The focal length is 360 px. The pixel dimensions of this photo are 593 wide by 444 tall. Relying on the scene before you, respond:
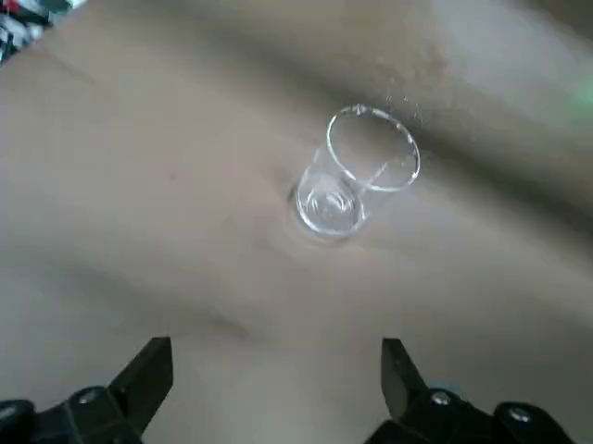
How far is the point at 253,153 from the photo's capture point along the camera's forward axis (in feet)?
1.407

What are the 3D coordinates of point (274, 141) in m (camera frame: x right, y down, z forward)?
(-0.029, -0.105, 0.445)

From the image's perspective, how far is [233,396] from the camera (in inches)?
12.50

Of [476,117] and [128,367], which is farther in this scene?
[476,117]

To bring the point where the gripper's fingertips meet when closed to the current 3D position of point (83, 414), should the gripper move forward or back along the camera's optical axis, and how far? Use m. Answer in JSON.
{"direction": "back", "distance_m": 0.067}

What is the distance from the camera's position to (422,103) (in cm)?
55.9

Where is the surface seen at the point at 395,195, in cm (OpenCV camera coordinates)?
(12.6, -4.1, 46.7)

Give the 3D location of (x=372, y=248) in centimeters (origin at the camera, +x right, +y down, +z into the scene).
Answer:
(8.7, 2.5, 42.4)

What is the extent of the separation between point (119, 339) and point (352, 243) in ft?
0.840

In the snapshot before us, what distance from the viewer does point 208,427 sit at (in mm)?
302

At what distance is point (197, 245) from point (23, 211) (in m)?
0.159

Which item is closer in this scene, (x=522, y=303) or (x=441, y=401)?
(x=441, y=401)

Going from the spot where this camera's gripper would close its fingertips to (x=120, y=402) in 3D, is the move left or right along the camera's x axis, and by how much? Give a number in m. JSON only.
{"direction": "left", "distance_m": 0.043}

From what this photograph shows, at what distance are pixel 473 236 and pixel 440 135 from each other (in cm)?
16.5

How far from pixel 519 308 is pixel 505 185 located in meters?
0.191

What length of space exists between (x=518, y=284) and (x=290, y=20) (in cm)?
50.0

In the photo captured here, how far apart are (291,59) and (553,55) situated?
0.606 m

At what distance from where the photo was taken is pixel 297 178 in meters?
0.432

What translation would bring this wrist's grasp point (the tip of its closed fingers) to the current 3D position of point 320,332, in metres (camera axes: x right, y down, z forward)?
(0.031, 0.056, 0.208)

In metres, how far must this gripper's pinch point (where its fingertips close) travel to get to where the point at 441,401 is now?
0.078

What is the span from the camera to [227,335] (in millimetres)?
337

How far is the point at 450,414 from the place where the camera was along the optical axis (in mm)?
89

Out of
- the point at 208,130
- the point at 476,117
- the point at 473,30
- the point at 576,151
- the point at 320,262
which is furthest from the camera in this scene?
the point at 473,30

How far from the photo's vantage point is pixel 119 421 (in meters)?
0.080

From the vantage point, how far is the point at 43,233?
325mm

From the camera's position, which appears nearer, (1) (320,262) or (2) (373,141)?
(1) (320,262)

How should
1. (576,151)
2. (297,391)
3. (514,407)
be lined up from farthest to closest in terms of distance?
(576,151), (297,391), (514,407)
